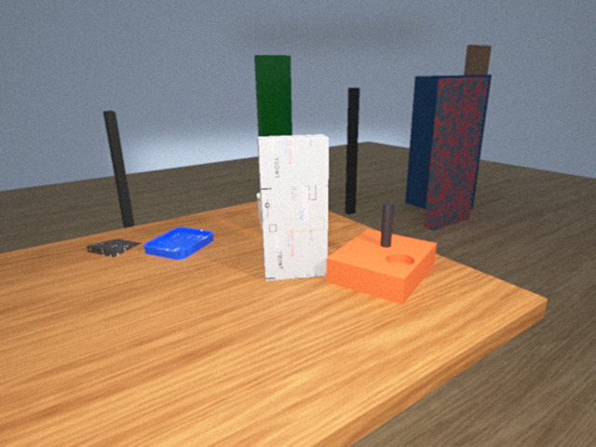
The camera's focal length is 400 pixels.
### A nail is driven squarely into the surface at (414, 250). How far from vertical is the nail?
roughly 0 degrees

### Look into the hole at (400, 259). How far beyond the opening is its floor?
roughly 1.1 centimetres

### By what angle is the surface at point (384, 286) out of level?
roughly 90 degrees

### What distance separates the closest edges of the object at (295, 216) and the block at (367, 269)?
roughly 0.8 centimetres

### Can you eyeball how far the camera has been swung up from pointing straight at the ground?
roughly 70 degrees

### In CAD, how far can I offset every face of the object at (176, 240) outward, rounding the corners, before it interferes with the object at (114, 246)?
roughly 2.9 centimetres

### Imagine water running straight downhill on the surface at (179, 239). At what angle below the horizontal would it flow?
roughly 0 degrees

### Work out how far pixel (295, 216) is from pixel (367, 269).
roughly 11.2 centimetres

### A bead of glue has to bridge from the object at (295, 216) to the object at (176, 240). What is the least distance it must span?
roughly 13.3 centimetres

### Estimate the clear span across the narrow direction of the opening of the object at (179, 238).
roughly 6.9 centimetres

